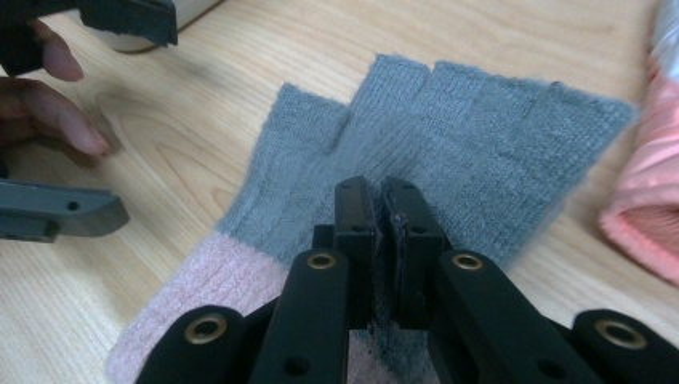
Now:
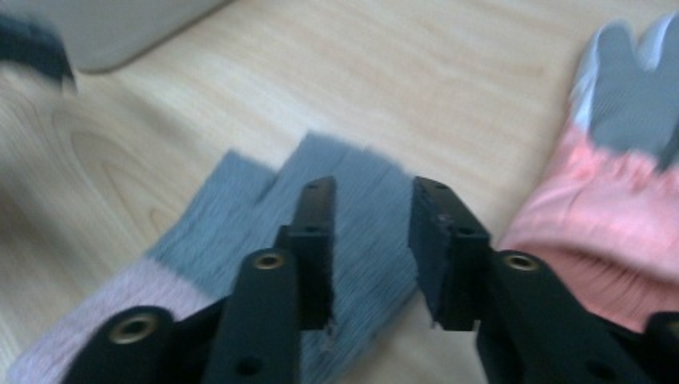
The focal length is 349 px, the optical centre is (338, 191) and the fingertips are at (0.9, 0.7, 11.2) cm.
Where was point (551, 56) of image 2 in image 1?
[621, 13]
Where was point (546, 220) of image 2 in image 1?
[665, 180]
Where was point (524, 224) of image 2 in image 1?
[637, 187]
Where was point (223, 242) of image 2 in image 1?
[302, 202]
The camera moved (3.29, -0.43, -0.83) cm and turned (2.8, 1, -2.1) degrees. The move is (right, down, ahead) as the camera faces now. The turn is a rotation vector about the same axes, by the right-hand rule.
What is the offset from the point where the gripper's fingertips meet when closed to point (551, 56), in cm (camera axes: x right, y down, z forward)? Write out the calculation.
Match in image 1: (621, 13)
Lens distortion: small
With the camera's turn undone = (621, 13) rotated by (-2.8, -1, 2.1) degrees = (611, 46)
Shift in x = 611 - 551 = 60 px
Pixels from centre = 611 - 338 = 273 px
Depth = (focal length * move right - pixels from centre * move ahead) / shift = (349 * 3.29 - 273 * (-0.83)) / 60 = (1148.21 - (-226.59)) / 60 = 1374.8 / 60 = 22.9 cm
Right of the camera ~ 14.1 cm
Down from the camera ~ -9.0 cm
Offset = (right, down, depth) - fingertips = (14.1, -9.0, 22.9) - (0.9, 0.7, 11.2) = (13.2, -9.7, 11.7) cm
Between the fingers? no
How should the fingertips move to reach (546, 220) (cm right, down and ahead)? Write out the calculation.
Match in image 1: (665, 180)
Lens distortion: small
With the camera's turn undone = (665, 180) rotated by (-2.8, -1, 2.1) degrees = (654, 209)
Shift in x = 654 - 546 = 108 px
Pixels from centre = 654 - 338 = 316 px
Depth = (focal length * move right - pixels from centre * move ahead) / shift = (349 * 3.29 - 316 * (-0.83)) / 108 = (1148.21 - (-262.28)) / 108 = 1410.49 / 108 = 13.1 cm
Right of the camera = (x - centre x) * depth / focal length = (546 - 338) * 13.1 / 349 = 7.8 cm
Down from the camera = (y - centre y) * depth / focal length = (220 - 191) * 13.1 / 349 = 1.1 cm
Offset = (right, down, depth) - fingertips = (7.8, 1.1, 13.1) - (0.9, 0.7, 11.2) = (6.9, 0.4, 1.9) cm
Between the fingers? no
